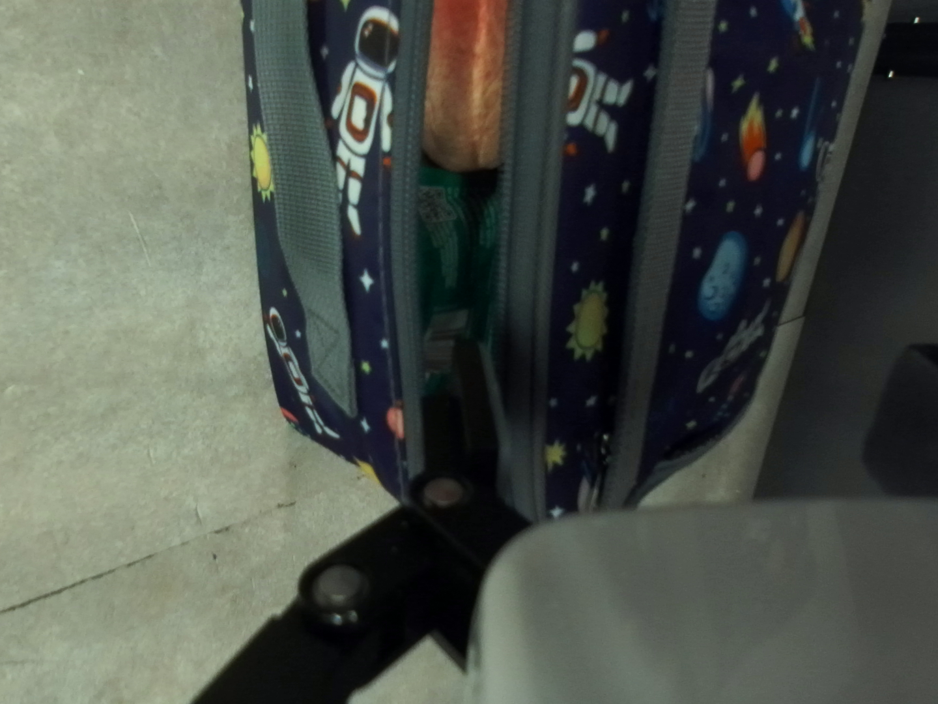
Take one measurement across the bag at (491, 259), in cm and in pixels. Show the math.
Physical span ~ 17.4 cm
Opposite edges: (258, 259), (796, 259)
Span in pixels = 796 - 258 = 538 px
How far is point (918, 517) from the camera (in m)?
0.081
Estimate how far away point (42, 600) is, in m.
0.226
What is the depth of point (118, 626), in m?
0.247
